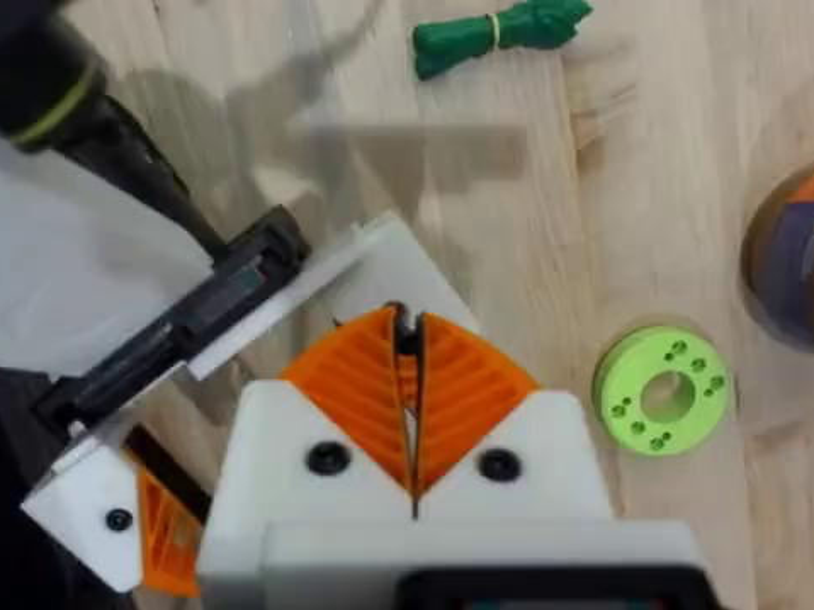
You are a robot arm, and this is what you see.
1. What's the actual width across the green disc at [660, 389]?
around 8.6 cm
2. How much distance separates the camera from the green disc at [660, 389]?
around 42.9 cm
